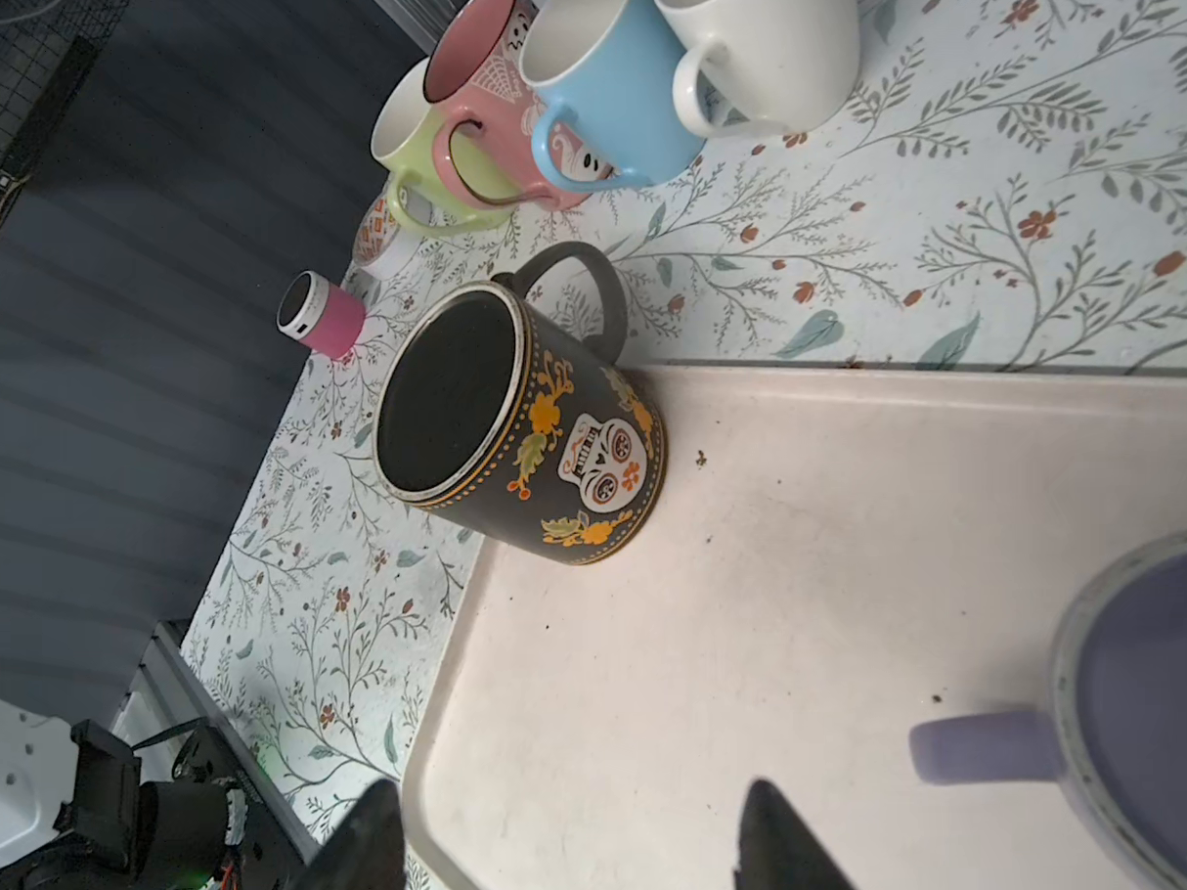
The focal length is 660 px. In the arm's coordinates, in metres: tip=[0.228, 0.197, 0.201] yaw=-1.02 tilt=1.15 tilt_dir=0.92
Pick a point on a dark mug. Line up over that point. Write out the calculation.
Dark mug: at (517, 431)
Going straight down, the gripper lands at: (915, 843)
Offset right in the picture ≈ -0.090 m
Offset up in the picture ≈ 0.136 m
Picture right, in the arm's axes = (cos(yaw), sin(yaw)) = (cos(-1.02), sin(-1.02)) = (0.523, -0.852)
Picture up, in the arm's axes = (-sin(yaw), cos(yaw)) = (0.852, 0.523)
Move = offset right × picture right + offset up × picture up = -0.090 × (0.523, -0.852) + 0.136 × (0.852, 0.523) = (0.069, 0.148) m
New position = tip + move = (0.228, 0.197) + (0.069, 0.148) = (0.297, 0.345) m
Distance to move = √(0.069² + 0.148²) = 0.163 m
Lined up before the move (within 0.02 m)? 0.163 ≥ 0.02, so no
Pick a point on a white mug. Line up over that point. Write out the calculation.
White mug: at (758, 7)
Going straight down, the gripper lands at: (915, 843)
Offset right in the picture ≈ 0.038 m (measured in the arm's xy plane; from this camera angle, the point appears left of the landing spot)
Offset up in the picture ≈ 0.301 m
Picture right, in the arm's axes = (cos(yaw), sin(yaw)) = (cos(-1.02), sin(-1.02)) = (0.523, -0.852)
Picture up, in the arm's axes = (-sin(yaw), cos(yaw)) = (0.852, 0.523)
Move = offset right × picture right + offset up × picture up = 0.038 × (0.523, -0.852) + 0.301 × (0.852, 0.523) = (0.276, 0.125) m
New position = tip + move = (0.228, 0.197) + (0.276, 0.125) = (0.504, 0.322) m
Distance to move = √(0.276² + 0.125²) = 0.303 m
Lined up before the move (within 0.02 m)? 0.303 ≥ 0.02, so no
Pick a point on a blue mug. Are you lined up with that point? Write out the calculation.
Blue mug: at (601, 52)
Going straight down, the gripper lands at: (915, 843)
Offset right in the picture ≈ -0.039 m
Offset up in the picture ≈ 0.334 m
Picture right, in the arm's axes = (cos(yaw), sin(yaw)) = (cos(-1.02), sin(-1.02)) = (0.523, -0.852)
Picture up, in the arm's axes = (-sin(yaw), cos(yaw)) = (0.852, 0.523)
Move = offset right × picture right + offset up × picture up = -0.039 × (0.523, -0.852) + 0.334 × (0.852, 0.523) = (0.264, 0.208) m
New position = tip + move = (0.228, 0.197) + (0.264, 0.208) = (0.492, 0.405) m
Distance to move = √(0.264² + 0.208²) = 0.336 m
Lined up (within 0.02 m)? 0.336 ≥ 0.02, so no
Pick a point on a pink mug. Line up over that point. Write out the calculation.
Pink mug: at (478, 89)
Going straight down, the gripper lands at: (915, 843)
Offset right in the picture ≈ -0.122 m
Offset up in the picture ≈ 0.372 m
Picture right, in the arm's axes = (cos(yaw), sin(yaw)) = (cos(-1.02), sin(-1.02)) = (0.523, -0.852)
Picture up, in the arm's axes = (-sin(yaw), cos(yaw)) = (0.852, 0.523)
Move = offset right × picture right + offset up × picture up = -0.122 × (0.523, -0.852) + 0.372 × (0.852, 0.523) = (0.253, 0.298) m
New position = tip + move = (0.228, 0.197) + (0.253, 0.298) = (0.481, 0.495) m
Distance to move = √(0.253² + 0.298²) = 0.391 m
Lined up before the move (within 0.02 m)? 0.391 ≥ 0.02, so no
